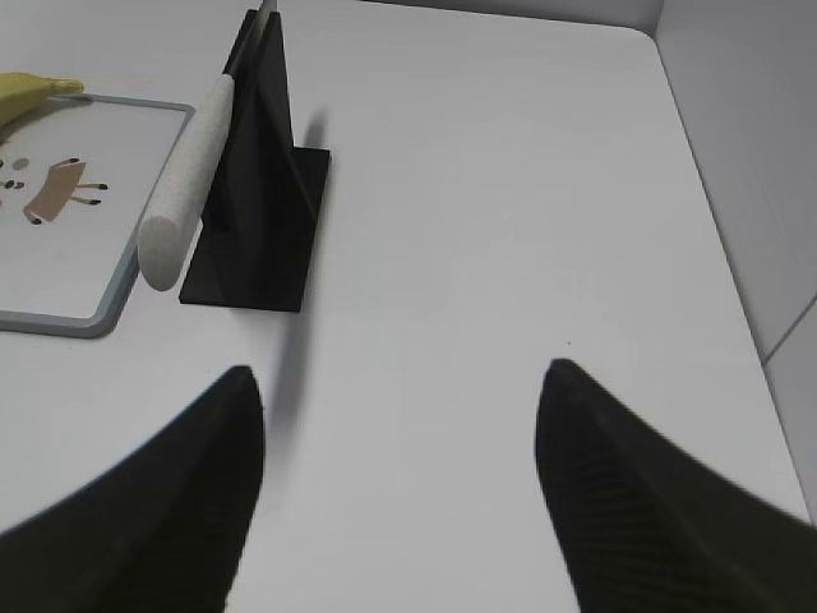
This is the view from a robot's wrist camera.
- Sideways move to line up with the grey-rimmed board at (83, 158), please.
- 230mm left
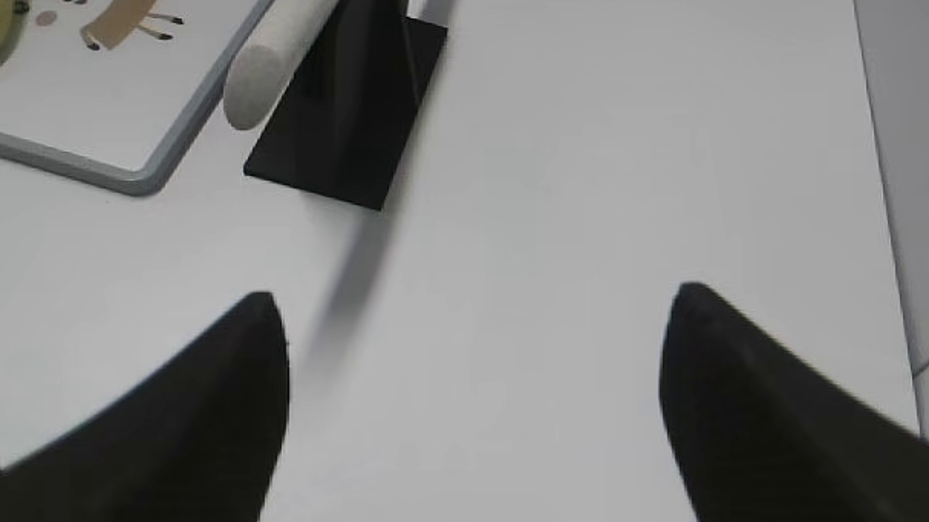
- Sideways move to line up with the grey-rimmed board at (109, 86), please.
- 198mm left
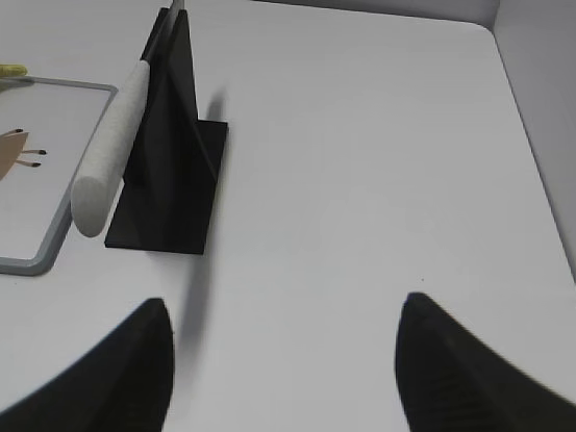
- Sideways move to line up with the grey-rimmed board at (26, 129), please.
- 230mm left
